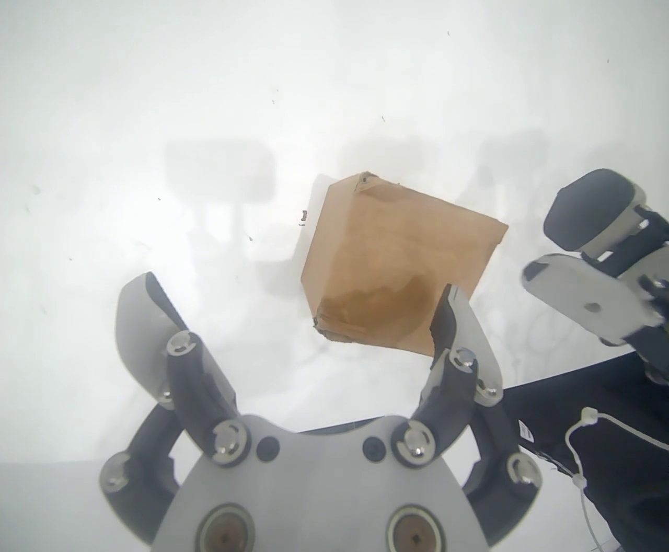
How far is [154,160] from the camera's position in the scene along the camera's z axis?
16.5cm

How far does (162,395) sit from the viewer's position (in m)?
0.073

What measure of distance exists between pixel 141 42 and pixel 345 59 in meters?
0.134

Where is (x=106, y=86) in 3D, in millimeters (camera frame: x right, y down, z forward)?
(-142, -123, 148)

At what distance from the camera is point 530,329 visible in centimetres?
26.3

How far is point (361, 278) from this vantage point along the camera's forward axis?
0.407 ft

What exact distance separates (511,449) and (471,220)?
0.097 meters

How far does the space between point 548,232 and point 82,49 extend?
0.354 m

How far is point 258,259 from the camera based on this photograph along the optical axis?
194 millimetres

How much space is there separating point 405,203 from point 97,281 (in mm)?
221

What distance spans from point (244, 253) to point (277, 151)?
7.8cm

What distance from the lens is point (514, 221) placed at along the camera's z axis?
222 mm

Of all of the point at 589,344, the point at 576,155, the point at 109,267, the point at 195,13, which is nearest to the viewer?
the point at 195,13

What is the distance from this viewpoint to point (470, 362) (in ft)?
0.266

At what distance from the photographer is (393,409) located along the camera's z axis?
262 millimetres

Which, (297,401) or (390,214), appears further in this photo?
(297,401)

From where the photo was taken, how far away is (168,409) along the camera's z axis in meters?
0.076

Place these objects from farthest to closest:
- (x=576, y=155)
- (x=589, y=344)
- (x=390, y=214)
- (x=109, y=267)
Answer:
(x=589, y=344), (x=576, y=155), (x=109, y=267), (x=390, y=214)

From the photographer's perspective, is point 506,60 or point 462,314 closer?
point 462,314

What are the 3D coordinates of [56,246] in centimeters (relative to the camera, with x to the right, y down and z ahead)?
(-19.5, -2.1, 16.8)

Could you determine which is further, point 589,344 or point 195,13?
point 589,344

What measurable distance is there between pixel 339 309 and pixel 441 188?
0.147 meters

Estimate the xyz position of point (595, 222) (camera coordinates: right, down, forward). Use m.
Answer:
(0.182, -0.036, 0.155)
